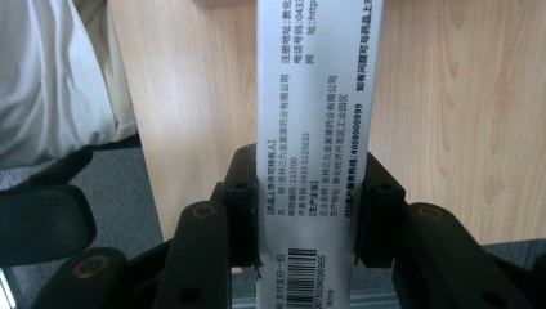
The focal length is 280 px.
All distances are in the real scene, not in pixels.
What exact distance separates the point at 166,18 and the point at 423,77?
0.28 meters

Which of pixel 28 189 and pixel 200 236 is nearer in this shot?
pixel 200 236

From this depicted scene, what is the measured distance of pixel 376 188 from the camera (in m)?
0.08

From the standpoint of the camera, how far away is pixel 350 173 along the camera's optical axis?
77 millimetres

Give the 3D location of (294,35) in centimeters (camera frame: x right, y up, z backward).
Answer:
(0.5, 2.9, -6.8)

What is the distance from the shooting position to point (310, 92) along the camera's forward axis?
7.2 centimetres

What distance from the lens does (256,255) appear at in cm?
8.3

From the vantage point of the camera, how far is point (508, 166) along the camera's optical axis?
34.8cm

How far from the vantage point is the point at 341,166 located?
0.08 m

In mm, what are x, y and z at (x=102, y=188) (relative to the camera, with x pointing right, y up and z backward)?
(-585, -119, -957)

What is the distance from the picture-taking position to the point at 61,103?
0.31 m

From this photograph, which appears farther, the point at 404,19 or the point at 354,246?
the point at 404,19

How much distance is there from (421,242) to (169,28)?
0.29m

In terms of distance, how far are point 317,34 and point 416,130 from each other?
0.30 meters

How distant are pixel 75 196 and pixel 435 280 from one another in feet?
1.19

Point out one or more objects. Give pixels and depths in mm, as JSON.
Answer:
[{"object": "barcode", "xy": [301, 277], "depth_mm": 86}]

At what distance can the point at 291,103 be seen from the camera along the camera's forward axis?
0.238 ft

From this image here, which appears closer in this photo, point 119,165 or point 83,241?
point 83,241
